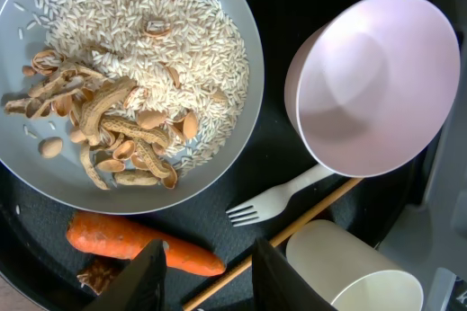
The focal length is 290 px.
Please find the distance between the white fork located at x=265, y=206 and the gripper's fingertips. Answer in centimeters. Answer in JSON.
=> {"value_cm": 15.8}
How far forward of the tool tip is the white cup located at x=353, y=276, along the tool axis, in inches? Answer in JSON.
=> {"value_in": 2.6}
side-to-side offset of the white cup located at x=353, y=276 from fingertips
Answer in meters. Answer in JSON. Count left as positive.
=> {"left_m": -0.096}
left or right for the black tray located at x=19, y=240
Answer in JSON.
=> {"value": "left"}
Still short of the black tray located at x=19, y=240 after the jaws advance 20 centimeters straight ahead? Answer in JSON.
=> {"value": false}
